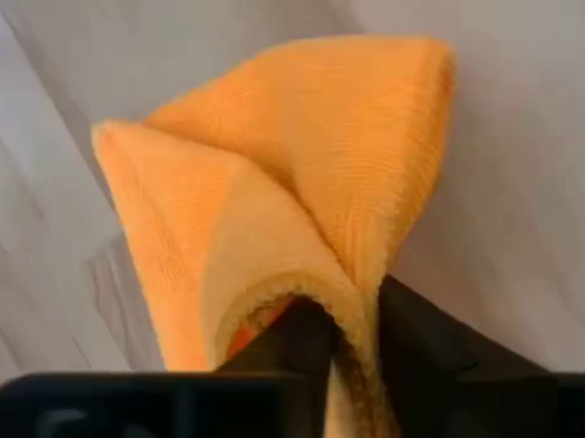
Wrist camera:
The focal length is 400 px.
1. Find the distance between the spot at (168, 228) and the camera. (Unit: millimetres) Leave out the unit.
155
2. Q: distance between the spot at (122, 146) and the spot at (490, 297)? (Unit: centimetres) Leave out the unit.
15.0
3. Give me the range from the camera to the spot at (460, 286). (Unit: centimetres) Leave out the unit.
13.7
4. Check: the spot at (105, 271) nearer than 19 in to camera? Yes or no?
Yes.
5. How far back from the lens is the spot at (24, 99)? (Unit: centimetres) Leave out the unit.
22.0
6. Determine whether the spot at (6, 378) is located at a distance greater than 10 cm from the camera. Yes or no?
Yes.
